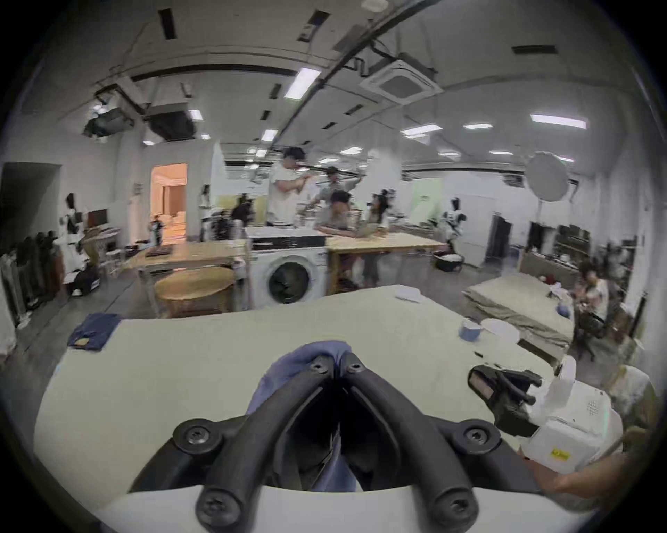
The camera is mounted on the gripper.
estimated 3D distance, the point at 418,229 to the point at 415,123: 17.3 feet
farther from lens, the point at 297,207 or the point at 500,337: the point at 297,207
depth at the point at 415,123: 20.1 feet
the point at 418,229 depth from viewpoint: 14.7 feet
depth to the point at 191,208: 15.0 feet
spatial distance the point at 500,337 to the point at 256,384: 3.5 feet
